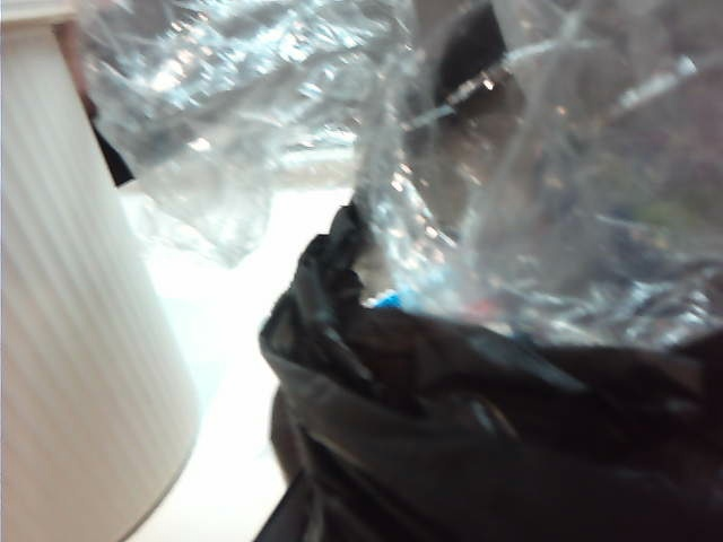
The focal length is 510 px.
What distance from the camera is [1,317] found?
0.20 meters

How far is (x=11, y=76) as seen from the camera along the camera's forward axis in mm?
194

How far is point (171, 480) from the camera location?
0.29 meters

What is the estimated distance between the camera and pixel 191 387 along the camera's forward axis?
32.8 cm

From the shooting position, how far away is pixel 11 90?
19.5 centimetres

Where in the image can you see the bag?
[476,442]

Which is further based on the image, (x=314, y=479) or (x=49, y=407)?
(x=49, y=407)

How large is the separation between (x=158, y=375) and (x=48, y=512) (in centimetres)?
7.9

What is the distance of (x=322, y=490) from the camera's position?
0.279 feet

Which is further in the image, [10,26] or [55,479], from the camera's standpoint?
[55,479]

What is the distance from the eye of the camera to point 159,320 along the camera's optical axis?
0.29 metres

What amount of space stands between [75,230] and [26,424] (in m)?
0.08

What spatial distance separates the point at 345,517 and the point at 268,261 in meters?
0.46

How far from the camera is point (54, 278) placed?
0.721 ft

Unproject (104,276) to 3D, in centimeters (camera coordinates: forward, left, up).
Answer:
(24.6, 12.6, -0.3)

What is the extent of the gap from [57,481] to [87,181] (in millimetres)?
136

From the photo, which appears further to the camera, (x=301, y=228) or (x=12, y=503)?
(x=301, y=228)

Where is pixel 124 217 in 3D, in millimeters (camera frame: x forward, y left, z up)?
(276, 130, 28)
